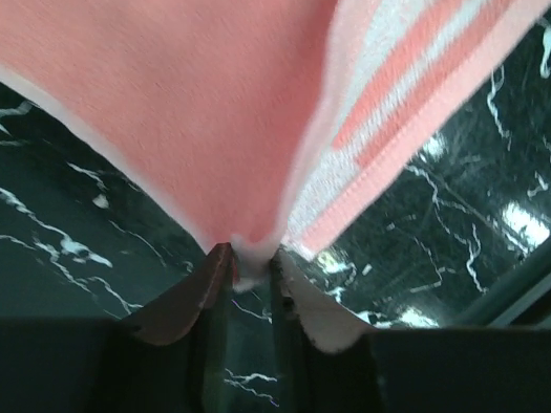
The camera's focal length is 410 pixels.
the point at (135,207) distance to camera:
0.200 m
Distance (the point at (135,207), the point at (323,34)):
0.118 m
camera-to-point at (304,81) distance:
0.169 m
